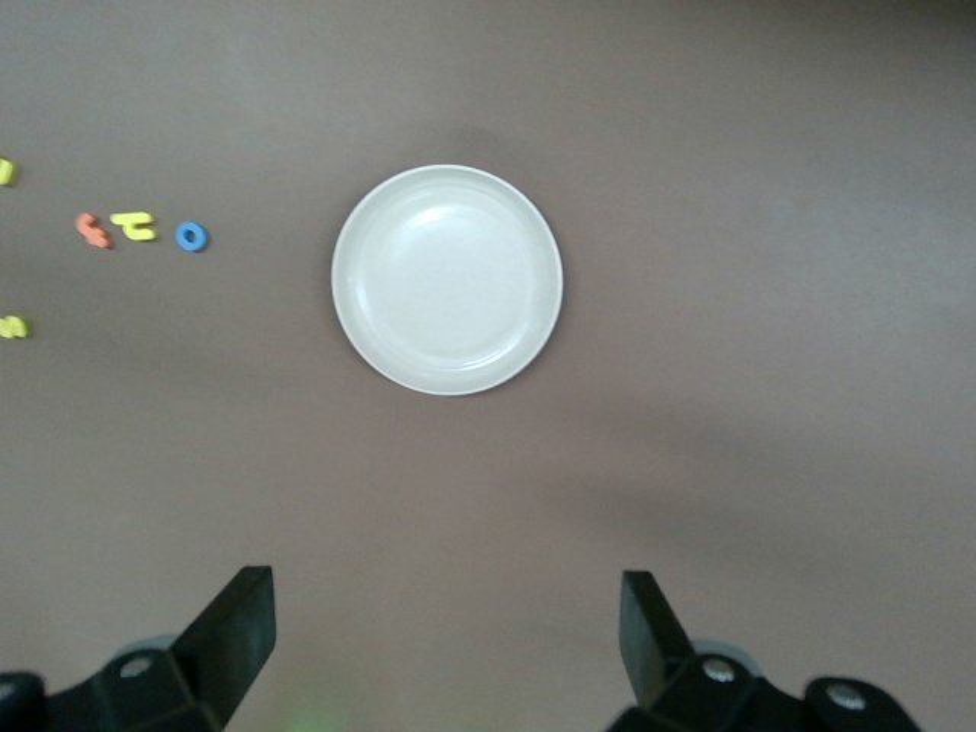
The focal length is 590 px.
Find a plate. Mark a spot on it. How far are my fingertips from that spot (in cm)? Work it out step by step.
Where the fingertips would meet: pixel (452, 583), depth ≈ 16.4 cm
Plate: pixel (446, 263), depth ≈ 52.5 cm
Ahead = object depth - fingertip depth = 52.5 - 16.4 = 36.1 cm
Right of the fingertips ≈ -3.0 cm
Down from the fingertips ≈ -15.3 cm
Straight-line distance = √(ahead² + right² + down²) = √(36.1² + (-3.0)² + (-15.3)²) = 39.3 cm
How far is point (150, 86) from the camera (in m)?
0.50
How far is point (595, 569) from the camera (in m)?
0.59
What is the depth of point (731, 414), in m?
0.55
